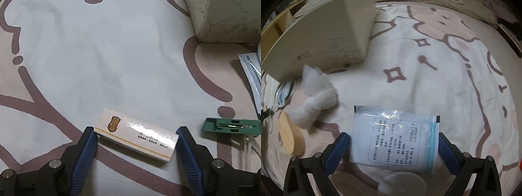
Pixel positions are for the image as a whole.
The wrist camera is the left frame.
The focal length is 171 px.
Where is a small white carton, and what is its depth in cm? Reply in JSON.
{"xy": [135, 137], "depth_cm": 10.9}
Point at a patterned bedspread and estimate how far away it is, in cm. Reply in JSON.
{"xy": [81, 41], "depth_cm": 16.8}
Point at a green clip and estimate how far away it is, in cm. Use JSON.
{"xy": [237, 127], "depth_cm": 10.0}
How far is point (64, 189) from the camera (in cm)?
6.3
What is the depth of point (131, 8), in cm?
19.0
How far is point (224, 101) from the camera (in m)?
0.126
